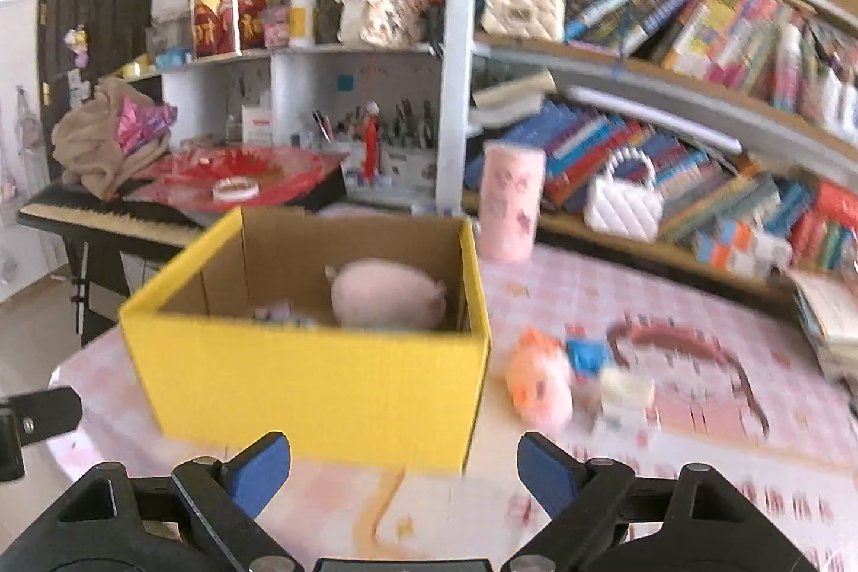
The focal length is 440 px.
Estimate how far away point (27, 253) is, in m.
1.822
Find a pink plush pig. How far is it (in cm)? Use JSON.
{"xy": [388, 293], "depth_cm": 39.7}
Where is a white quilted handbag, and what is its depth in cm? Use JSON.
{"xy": [622, 198], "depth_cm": 61.0}
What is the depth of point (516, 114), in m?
0.644
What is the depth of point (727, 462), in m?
0.306
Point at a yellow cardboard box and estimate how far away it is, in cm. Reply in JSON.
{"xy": [323, 390], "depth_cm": 26.7}
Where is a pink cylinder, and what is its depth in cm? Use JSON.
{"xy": [509, 201], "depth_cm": 56.7}
